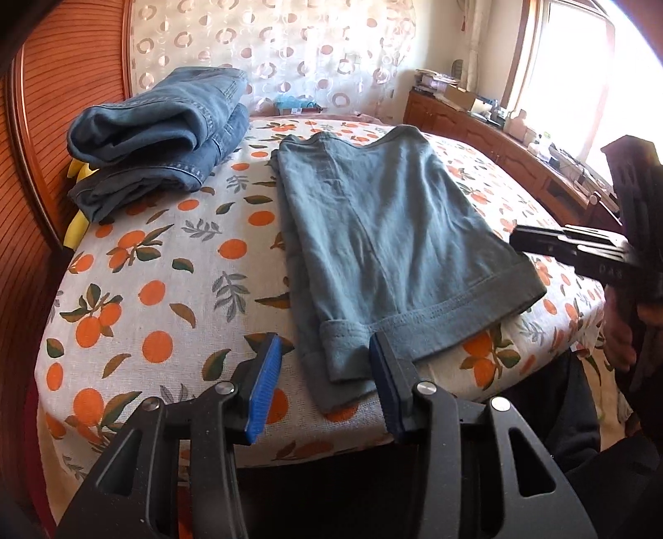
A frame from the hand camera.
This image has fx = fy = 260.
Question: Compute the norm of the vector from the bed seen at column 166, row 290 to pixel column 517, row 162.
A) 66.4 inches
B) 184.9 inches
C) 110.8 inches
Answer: A

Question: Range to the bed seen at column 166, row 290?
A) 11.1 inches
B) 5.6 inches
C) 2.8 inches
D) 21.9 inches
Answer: B

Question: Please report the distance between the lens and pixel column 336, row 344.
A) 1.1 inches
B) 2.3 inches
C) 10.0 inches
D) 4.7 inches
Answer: D

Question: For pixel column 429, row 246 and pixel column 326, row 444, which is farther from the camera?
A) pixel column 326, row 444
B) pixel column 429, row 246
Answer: B

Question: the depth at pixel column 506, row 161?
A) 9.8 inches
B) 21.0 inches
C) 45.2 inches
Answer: C

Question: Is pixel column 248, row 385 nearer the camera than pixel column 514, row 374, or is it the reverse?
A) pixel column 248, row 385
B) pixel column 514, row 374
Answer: A

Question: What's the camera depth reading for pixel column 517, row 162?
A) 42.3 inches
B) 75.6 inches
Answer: A

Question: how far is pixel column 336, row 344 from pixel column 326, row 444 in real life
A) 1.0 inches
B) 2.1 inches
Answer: B

